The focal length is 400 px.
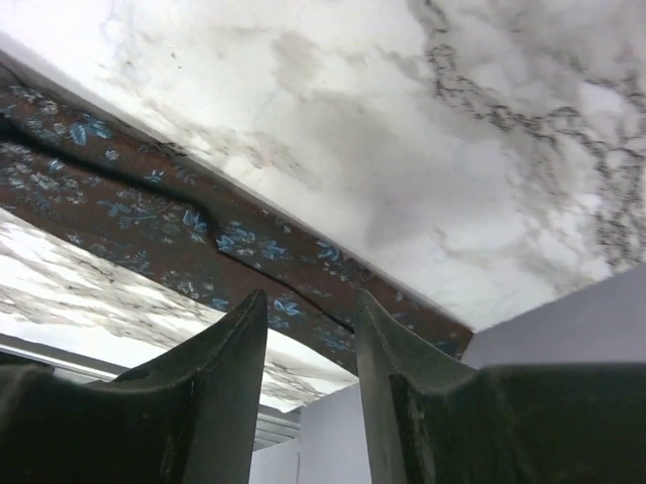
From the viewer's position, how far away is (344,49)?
9.9 centimetres

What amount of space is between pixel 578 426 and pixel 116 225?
156mm

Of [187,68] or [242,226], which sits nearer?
[187,68]

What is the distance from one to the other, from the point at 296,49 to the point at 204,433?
0.294 ft

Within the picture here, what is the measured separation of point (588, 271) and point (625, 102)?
0.08 meters

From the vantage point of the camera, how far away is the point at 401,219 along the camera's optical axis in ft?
0.48

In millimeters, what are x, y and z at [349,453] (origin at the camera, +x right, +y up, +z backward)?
(17, -151, -284)

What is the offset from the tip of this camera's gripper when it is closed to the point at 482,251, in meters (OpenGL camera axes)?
(0.069, 0.017, -0.009)

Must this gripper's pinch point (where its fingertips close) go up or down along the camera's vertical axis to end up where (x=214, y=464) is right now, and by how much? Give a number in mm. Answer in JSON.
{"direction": "down", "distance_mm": 23}

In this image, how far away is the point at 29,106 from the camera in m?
0.12

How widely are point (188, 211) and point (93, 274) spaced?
82 mm

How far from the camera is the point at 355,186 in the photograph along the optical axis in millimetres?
135

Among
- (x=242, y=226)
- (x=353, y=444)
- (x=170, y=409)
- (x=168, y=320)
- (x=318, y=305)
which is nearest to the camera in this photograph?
(x=170, y=409)

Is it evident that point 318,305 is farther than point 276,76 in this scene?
Yes

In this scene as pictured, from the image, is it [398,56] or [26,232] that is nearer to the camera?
[398,56]

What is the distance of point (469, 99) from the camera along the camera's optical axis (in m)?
0.11

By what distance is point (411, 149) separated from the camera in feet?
0.40

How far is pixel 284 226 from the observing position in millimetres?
152

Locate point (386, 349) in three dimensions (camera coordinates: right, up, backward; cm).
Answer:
(1.3, -2.3, -8.6)

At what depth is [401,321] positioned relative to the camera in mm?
194

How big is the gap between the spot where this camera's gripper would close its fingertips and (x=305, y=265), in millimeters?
22

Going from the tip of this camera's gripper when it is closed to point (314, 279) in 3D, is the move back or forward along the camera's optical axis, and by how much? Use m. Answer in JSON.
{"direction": "forward", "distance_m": 0.026}

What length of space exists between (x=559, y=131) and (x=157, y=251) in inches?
5.85

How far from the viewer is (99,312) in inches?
8.59

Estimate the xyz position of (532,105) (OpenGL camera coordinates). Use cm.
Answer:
(5.7, 3.8, -10.8)

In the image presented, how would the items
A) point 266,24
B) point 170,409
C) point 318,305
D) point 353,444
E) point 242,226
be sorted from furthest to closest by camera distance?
point 353,444
point 318,305
point 242,226
point 266,24
point 170,409

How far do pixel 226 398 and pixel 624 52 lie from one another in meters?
0.12
